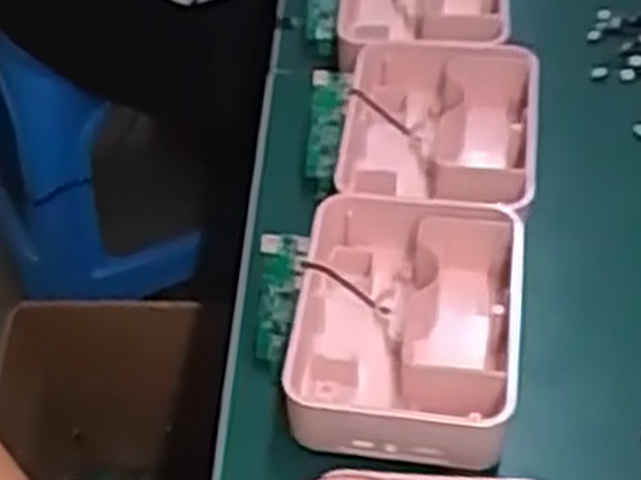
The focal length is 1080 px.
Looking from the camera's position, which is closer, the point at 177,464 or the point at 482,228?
the point at 482,228

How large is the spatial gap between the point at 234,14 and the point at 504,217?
1.760ft

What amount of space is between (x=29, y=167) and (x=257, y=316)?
2.637ft

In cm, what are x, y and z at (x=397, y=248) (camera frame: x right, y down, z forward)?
(3.9, 0.4, 55.0)

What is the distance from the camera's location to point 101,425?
47.05 inches

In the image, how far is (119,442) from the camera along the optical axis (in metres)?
1.20

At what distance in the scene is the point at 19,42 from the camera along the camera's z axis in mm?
1109

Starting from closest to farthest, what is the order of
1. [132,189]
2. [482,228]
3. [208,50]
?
[482,228] → [208,50] → [132,189]

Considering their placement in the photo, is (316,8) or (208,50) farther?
(208,50)

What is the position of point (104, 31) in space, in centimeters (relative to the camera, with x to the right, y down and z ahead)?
(-21.4, -20.7, 105.6)

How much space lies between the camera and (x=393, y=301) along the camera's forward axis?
53.7cm

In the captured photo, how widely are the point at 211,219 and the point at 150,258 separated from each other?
24.9 centimetres

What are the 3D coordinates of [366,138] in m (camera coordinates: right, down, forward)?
(0.025, -0.055, 0.591)

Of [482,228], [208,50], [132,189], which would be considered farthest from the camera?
[132,189]

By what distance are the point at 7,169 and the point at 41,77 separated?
0.20 meters

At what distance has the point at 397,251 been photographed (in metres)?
0.55

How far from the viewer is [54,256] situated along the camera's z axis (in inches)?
52.05

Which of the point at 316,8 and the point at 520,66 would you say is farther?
the point at 316,8

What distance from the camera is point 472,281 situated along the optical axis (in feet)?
1.80

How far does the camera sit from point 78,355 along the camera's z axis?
113.9 centimetres

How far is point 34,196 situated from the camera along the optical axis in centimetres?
127.8

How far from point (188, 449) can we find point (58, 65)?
1.452ft

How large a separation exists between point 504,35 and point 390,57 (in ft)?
0.21
